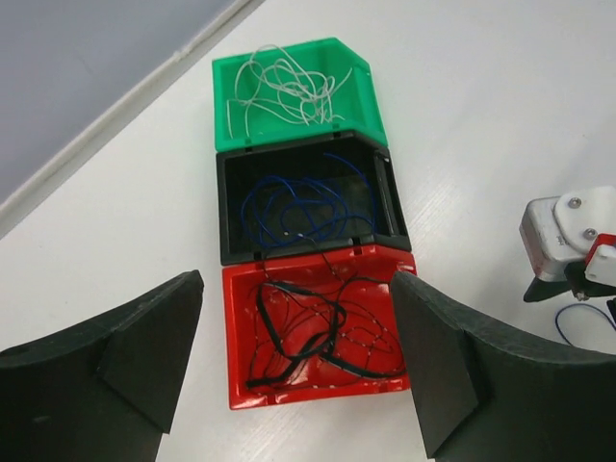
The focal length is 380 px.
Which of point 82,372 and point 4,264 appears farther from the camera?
point 4,264

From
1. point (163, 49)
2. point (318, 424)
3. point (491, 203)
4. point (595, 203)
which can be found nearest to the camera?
point (595, 203)

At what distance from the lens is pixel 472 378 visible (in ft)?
0.252

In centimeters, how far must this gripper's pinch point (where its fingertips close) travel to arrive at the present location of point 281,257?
19.1

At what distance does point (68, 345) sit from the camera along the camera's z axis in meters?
0.077

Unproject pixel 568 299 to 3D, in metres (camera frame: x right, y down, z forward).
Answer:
(0.257, 0.063, 0.372)

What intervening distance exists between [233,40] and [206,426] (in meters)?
0.493

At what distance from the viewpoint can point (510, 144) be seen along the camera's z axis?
0.432 metres

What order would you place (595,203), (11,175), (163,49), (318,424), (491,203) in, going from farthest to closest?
(163,49) → (11,175) → (491,203) → (318,424) → (595,203)

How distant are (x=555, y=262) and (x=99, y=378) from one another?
201 mm

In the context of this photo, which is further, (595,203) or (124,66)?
(124,66)

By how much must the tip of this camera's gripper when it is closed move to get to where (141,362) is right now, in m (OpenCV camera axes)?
(-0.038, 0.016, -0.053)

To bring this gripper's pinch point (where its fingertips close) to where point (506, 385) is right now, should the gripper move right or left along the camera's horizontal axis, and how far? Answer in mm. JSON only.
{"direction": "right", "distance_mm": 39}

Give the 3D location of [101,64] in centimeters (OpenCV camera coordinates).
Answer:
(-26.8, -22.0, 47.7)

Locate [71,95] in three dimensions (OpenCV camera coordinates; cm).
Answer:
(-30.4, -17.9, 47.4)

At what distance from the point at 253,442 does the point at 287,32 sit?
51.3cm

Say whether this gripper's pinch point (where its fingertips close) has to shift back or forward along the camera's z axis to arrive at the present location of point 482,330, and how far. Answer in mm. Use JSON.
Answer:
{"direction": "back", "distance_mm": 65}

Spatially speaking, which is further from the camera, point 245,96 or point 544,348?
point 245,96

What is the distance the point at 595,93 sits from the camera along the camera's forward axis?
442mm

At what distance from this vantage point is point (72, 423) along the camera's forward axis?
6.9 centimetres

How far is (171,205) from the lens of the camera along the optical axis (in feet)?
1.494

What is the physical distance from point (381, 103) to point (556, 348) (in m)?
0.443

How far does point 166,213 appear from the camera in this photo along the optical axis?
45.3 centimetres

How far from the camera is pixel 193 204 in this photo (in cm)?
45.2

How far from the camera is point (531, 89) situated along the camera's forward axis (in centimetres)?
45.3

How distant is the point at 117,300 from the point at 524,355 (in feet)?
1.458

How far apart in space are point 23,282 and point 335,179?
390 millimetres
